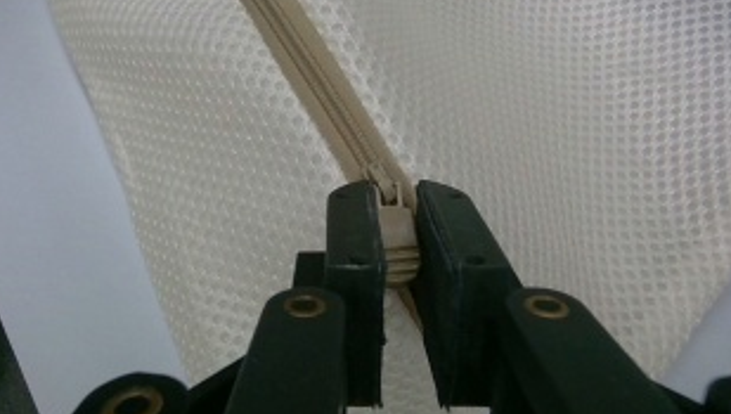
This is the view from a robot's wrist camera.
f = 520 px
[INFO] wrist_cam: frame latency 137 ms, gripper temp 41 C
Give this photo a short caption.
Robot gripper pinching a zipper pull on white mesh
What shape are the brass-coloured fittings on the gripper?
They are round rings.
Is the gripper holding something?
Yes, a zipper pull.
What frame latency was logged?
137 ms
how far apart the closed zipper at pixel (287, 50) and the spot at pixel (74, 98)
The vector from the closed zipper at pixel (287, 50) to the spot at pixel (74, 98) has a length of 113 millimeters.
